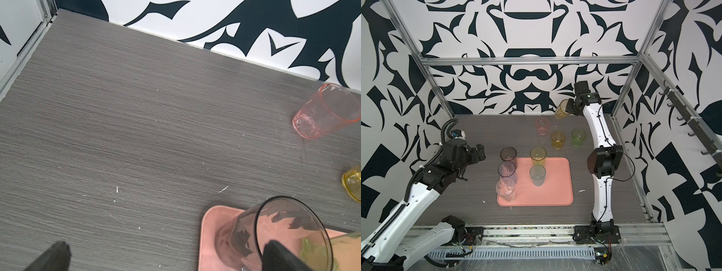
Of the point at (174, 47) and the tabletop at (118, 122), the camera is farther from the point at (174, 47).
The camera sees the point at (113, 236) at a depth of 29.5 centimetres.
Measured from the camera, the point at (173, 94) is 44.4 centimetres away.
Of the point at (334, 164) and the point at (146, 183), the camera is closer to the point at (146, 183).
The 3D distance between the tabletop at (118, 122) and the point at (173, 94) comes to 13.4 centimetres.
